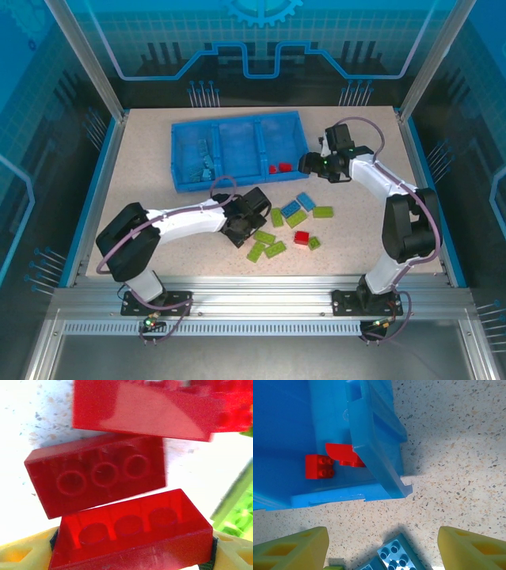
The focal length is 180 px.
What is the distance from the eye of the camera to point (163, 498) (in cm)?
8.8

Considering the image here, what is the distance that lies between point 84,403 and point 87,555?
0.06 metres

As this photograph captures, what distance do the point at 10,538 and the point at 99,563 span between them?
76mm

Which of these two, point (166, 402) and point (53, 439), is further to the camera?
point (53, 439)

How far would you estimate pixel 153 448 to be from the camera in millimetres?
89

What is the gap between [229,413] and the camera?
91 mm

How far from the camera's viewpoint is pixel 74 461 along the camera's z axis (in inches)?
3.31

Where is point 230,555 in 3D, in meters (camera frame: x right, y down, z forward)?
(0.037, 0.029, 0.063)

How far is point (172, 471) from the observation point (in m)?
0.12

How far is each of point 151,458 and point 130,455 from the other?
0.01m

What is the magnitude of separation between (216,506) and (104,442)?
0.11m

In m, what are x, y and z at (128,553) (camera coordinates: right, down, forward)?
(0.001, 0.030, 0.068)

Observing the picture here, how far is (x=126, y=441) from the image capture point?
0.278 ft

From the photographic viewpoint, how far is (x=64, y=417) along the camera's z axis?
0.304ft

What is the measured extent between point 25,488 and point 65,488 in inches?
1.33

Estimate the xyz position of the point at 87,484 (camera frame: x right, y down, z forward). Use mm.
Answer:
(-19, 5, 88)

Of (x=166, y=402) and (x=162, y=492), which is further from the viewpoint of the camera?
(x=162, y=492)

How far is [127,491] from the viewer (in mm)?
95

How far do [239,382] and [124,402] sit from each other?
0.06 m

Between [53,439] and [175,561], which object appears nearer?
[175,561]

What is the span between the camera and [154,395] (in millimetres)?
69
